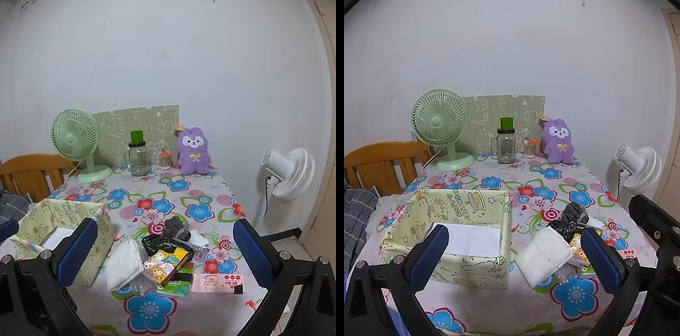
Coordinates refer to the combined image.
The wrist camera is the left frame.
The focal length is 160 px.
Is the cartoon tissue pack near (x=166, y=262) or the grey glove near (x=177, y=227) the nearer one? The cartoon tissue pack sits closer.
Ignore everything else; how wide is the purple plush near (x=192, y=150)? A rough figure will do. My estimate is 125 mm.
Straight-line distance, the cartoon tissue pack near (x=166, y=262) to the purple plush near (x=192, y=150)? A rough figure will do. Roughly 494 mm in a straight line.
